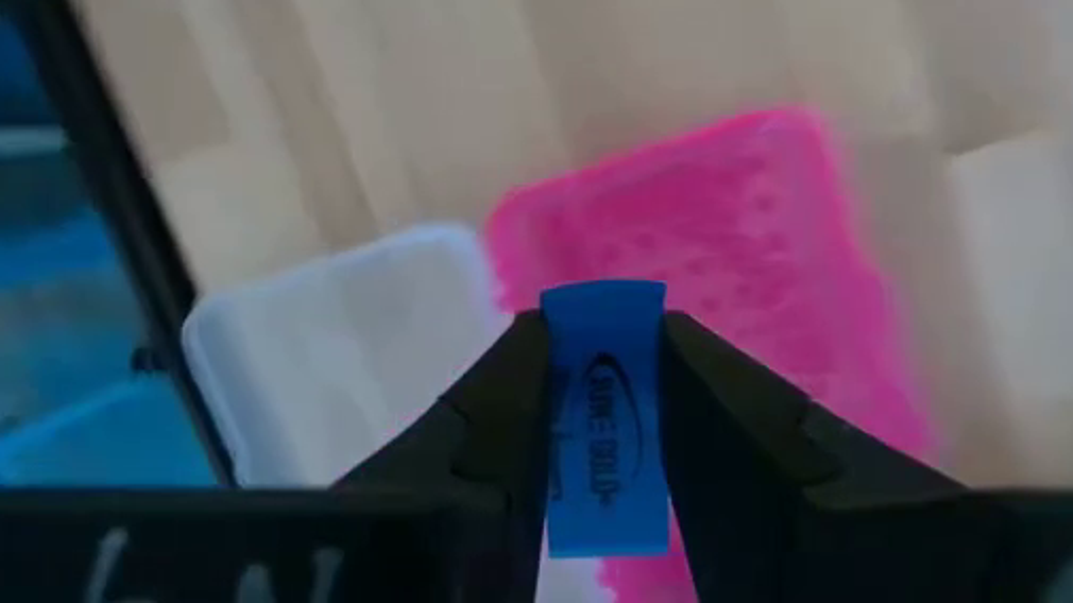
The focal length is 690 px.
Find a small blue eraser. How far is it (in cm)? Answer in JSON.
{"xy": [604, 444], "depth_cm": 9.7}
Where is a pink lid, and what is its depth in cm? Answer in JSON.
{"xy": [761, 298], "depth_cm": 28.8}
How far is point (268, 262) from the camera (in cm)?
31.2
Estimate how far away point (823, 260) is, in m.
0.283
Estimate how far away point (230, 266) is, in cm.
31.4
